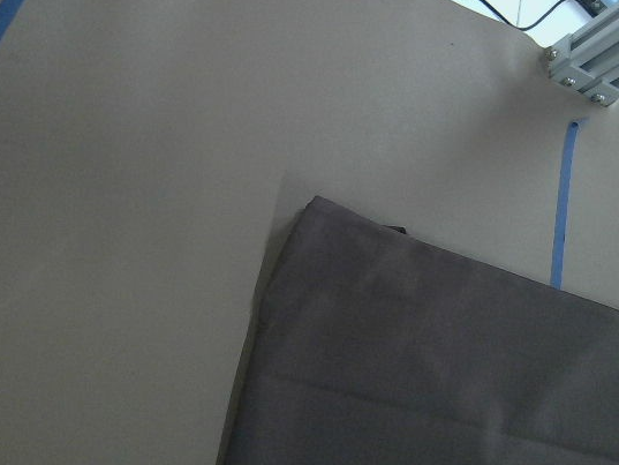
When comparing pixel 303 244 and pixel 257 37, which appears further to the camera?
pixel 257 37

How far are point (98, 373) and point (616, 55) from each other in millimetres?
418

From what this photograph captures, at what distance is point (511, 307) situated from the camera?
14.72 inches

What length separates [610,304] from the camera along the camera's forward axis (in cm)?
40.7

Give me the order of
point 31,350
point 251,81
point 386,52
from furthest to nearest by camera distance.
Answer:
point 386,52 > point 251,81 > point 31,350

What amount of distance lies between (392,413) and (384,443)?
1.8 centimetres

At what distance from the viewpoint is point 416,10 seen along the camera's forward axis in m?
0.41

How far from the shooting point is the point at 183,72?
13.13 inches

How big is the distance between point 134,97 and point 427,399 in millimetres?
256

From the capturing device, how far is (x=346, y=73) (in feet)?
1.23

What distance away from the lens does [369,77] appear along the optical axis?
381mm

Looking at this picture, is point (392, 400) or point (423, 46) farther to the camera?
point (423, 46)

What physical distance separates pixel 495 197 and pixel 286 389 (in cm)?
20.8

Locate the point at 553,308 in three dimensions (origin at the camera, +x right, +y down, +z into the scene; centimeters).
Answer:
(17.8, 5.5, 38.6)

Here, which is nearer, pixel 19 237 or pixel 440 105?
pixel 19 237

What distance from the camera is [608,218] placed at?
428 millimetres

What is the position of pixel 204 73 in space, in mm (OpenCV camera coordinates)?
(-66, -101, 338)

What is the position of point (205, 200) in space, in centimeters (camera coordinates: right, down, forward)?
(-6.1, -1.9, 31.9)

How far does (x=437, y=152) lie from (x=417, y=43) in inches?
3.51

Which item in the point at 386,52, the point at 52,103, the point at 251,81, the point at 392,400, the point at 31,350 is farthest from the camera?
the point at 386,52

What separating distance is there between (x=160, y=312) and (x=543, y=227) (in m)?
0.28

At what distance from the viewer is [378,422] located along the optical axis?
1.053ft

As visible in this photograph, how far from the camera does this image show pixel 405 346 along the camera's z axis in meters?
0.34
